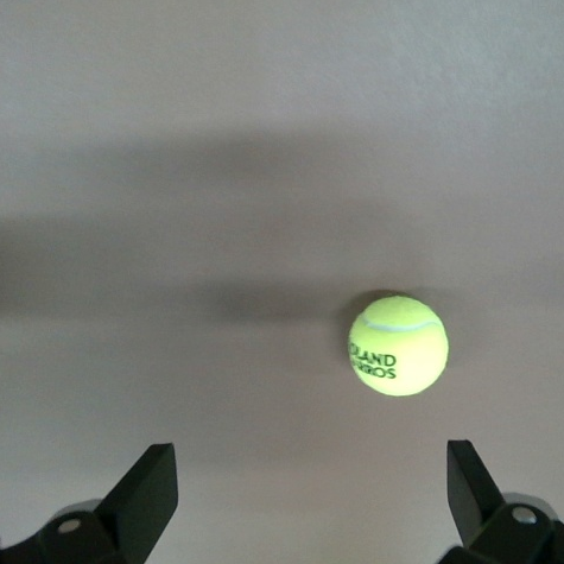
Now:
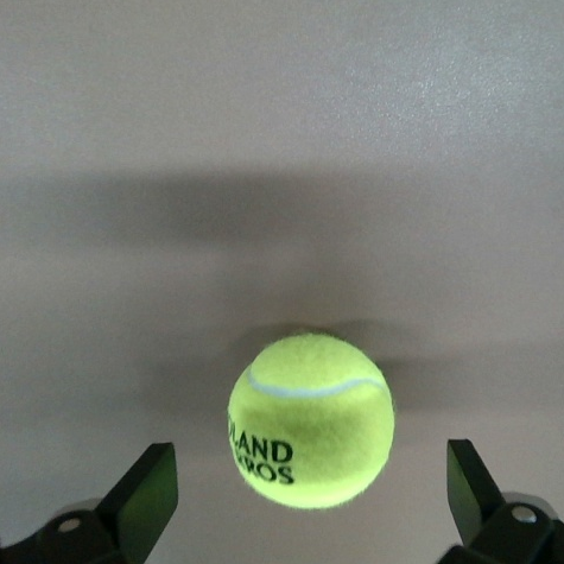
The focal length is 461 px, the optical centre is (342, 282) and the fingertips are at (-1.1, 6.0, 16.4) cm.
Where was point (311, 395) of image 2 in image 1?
[404, 330]
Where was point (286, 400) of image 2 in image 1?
[390, 333]
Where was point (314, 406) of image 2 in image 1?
[406, 336]
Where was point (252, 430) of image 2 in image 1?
[370, 349]
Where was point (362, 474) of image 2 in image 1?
[431, 375]
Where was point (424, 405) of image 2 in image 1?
[467, 342]
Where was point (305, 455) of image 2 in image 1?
[402, 362]
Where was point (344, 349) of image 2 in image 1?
[419, 305]
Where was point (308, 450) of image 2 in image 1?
[404, 359]
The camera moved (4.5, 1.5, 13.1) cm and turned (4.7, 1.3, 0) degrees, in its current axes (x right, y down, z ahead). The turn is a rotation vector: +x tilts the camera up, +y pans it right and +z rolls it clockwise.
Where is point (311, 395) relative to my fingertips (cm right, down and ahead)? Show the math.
Match in image 1: (404, 330)
Lens distortion: small
Without the rotation = (404, 330) rotated by (-4.7, -1.3, 0) degrees = (394, 368)
Parallax in x = 394 - 311 = 83 px
Pixels from centre = 394 - 342 = 52 px
Depth = (focal length * move right - pixels from centre * move ahead) / parallax = (461 * 4.5 - 52 * 13.1) / 83 = (2074.5 - 681.2) / 83 = 1393.3 / 83 = 16.8 cm
Right of the camera = (x - centre x) * depth / focal length = (311 - 342) * 16.8 / 461 = -1.1 cm
Down from the camera = (y - centre y) * depth / focal length = (395 - 282) * 16.8 / 461 = 4.1 cm
From the fingertips = (right, down, depth) - fingertips = (-1.1, 4.1, 16.8) - (-1.1, 6.0, 16.4) = (0.0, -1.9, 0.4) cm
Between the fingers? no
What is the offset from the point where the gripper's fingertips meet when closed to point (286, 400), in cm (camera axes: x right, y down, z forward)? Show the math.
Match in image 1: (390, 333)
Lens distortion: small
Without the rotation = (390, 333) rotated by (-4.7, -1.3, 0) degrees = (380, 372)
Parallax in x = 380 - 286 = 94 px
Pixels from centre = 380 - 342 = 38 px
Depth = (focal length * move right - pixels from centre * move ahead) / parallax = (461 * 4.5 - 38 * 13.1) / 94 = (2074.5 - 497.8) / 94 = 1576.7 / 94 = 16.8 cm
Right of the camera = (x - centre x) * depth / focal length = (286 - 342) * 16.8 / 461 = -2.0 cm
Down from the camera = (y - centre y) * depth / focal length = (400 - 282) * 16.8 / 461 = 4.3 cm
From the fingertips = (right, down, depth) - fingertips = (-2.0, 4.3, 16.8) - (-1.1, 6.0, 16.4) = (-0.9, -1.7, 0.4) cm
Between the fingers? maybe
